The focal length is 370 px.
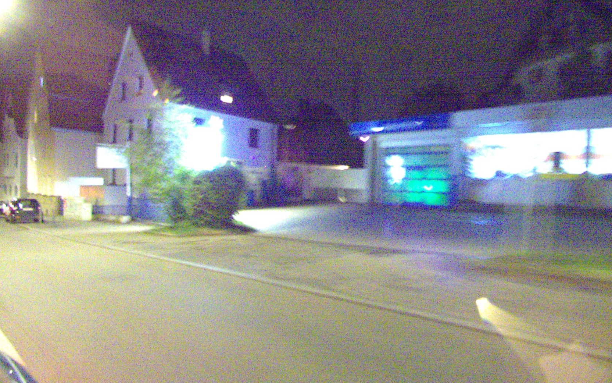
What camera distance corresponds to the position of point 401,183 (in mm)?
19751

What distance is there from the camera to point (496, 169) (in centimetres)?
1630

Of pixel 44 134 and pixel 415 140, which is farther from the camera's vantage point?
pixel 44 134

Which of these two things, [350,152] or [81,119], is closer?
[81,119]

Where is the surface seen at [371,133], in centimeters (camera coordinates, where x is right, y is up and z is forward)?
(348, 300, 1941)

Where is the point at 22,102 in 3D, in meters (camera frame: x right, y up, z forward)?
(-30.65, 9.38, 40.12)

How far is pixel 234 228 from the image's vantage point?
1383 centimetres

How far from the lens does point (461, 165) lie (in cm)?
1730

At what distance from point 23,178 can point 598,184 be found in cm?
4702

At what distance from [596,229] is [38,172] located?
1557 inches

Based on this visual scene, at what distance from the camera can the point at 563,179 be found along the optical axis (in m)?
14.6

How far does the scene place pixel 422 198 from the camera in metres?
18.9

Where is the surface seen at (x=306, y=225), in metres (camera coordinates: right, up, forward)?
(0.02, -1.30, 14.43)

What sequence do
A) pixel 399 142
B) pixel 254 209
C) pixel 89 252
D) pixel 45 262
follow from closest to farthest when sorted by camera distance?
pixel 45 262 → pixel 89 252 → pixel 254 209 → pixel 399 142

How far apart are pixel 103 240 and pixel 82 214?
42.5 ft

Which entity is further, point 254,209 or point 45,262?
point 254,209

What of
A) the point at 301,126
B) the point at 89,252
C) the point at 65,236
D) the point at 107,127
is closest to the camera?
the point at 89,252

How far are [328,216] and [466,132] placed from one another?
25.1 feet

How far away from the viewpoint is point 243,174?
14.1 metres

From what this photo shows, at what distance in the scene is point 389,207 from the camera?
19033mm

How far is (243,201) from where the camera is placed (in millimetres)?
14039

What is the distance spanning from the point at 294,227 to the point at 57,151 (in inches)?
1003

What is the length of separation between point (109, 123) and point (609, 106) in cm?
3072
